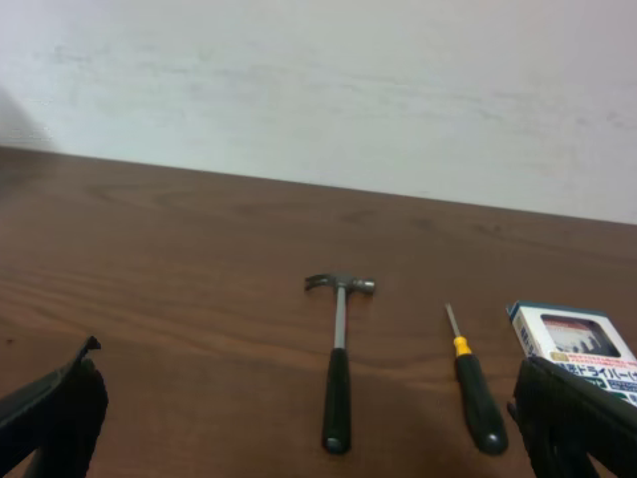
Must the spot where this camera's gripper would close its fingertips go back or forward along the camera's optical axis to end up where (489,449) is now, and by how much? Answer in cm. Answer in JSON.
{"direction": "forward", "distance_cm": 17.8}

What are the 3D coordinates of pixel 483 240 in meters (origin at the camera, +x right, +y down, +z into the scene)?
(0.199, 0.002, 0.526)

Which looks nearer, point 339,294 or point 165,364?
point 165,364

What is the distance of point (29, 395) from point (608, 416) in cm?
9.8

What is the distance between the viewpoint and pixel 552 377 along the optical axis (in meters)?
0.085

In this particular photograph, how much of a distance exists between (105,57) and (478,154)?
0.508 metres

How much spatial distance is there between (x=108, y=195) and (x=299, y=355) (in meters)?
0.350

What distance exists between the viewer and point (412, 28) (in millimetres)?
502

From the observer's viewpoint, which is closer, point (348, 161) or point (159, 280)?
point (159, 280)

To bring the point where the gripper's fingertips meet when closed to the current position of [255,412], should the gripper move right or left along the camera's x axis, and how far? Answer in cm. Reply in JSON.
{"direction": "left", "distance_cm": 3.9}

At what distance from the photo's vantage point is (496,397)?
0.320 meters

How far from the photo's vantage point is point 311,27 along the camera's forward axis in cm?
51.3

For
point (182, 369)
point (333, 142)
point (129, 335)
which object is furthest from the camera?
point (333, 142)

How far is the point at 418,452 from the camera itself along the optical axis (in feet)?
0.900

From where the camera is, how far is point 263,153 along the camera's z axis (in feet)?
1.975

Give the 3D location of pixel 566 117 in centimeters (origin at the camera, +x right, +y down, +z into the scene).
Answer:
(30.5, -15.0, 53.7)

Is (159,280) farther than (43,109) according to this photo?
No

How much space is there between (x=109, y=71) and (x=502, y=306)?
559 mm

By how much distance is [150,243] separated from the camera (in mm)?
450

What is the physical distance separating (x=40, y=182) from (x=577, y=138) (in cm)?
69.2

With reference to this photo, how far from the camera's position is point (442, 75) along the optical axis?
1.724 feet

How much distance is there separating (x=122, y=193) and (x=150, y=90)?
0.478ft

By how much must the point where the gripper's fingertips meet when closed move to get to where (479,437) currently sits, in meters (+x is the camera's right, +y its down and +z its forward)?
(0.106, 0.093, 0.183)

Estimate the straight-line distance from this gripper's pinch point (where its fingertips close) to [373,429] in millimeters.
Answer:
214

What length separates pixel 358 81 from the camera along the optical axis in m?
0.539

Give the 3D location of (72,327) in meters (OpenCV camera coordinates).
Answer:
(-0.196, 0.070, 0.336)

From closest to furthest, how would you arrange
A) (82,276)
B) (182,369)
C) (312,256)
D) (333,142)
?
1. (182,369)
2. (82,276)
3. (312,256)
4. (333,142)
